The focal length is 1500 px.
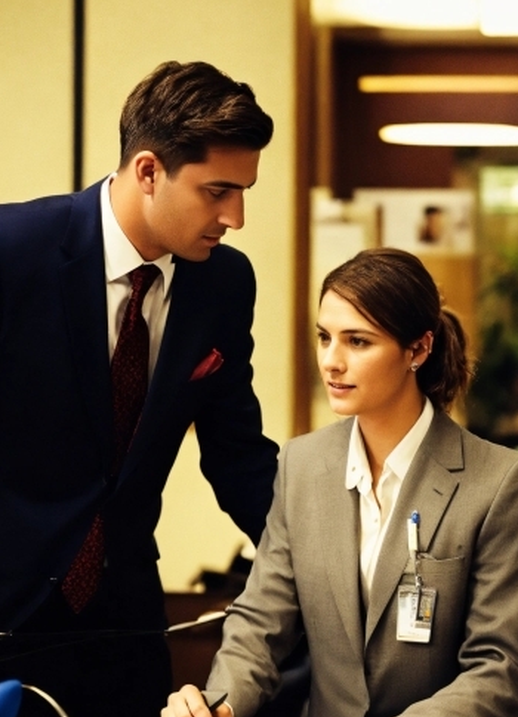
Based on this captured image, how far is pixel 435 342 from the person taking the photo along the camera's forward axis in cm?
252

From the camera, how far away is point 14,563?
241cm

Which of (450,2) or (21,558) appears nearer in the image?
(21,558)

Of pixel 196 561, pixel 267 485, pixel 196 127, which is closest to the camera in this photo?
pixel 196 127

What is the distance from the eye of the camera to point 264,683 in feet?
7.56

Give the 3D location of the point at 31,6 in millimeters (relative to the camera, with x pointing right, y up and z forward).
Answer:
(-798, 1238, 5249)

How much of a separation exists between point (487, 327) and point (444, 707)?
16.9 ft

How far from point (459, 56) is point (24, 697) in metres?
4.39

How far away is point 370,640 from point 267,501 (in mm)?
410

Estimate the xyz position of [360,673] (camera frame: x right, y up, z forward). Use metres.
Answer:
(0.16, -0.49, 2.34)

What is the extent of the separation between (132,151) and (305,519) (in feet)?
2.15

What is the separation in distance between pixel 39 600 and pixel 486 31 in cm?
403

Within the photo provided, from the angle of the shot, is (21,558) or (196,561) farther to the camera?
(196,561)

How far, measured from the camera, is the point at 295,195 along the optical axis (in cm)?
516

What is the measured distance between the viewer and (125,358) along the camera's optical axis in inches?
96.8

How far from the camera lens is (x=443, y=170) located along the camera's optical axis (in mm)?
5980

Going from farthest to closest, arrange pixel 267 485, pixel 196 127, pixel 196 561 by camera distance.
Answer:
pixel 196 561
pixel 267 485
pixel 196 127

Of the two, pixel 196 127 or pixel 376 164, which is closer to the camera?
pixel 196 127

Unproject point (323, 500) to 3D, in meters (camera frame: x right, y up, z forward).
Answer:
(0.10, -0.23, 2.45)

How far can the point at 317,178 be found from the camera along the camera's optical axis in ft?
17.8

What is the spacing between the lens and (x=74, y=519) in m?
2.41

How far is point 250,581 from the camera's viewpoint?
2475 mm

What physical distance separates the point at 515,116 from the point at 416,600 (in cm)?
391
